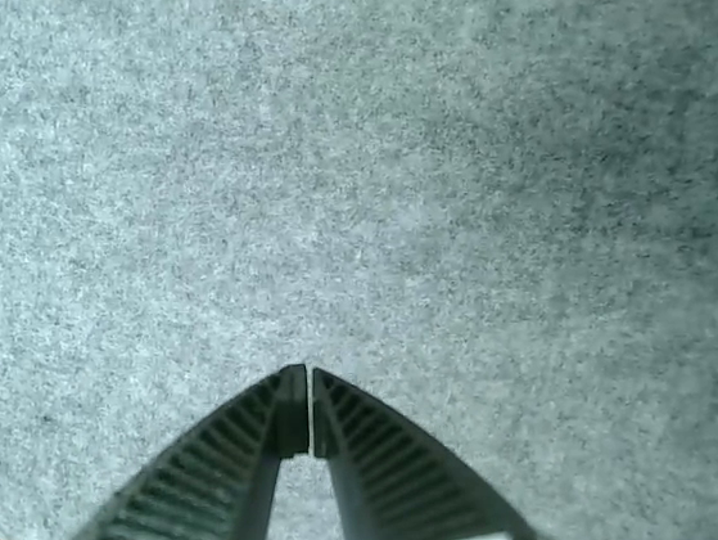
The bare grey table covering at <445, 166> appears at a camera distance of 24.0 centimeters.
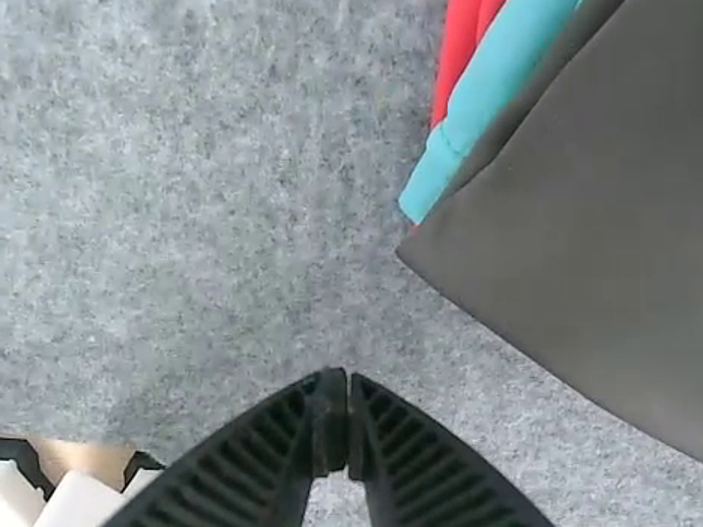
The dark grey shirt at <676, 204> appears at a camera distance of 16.2 centimeters.
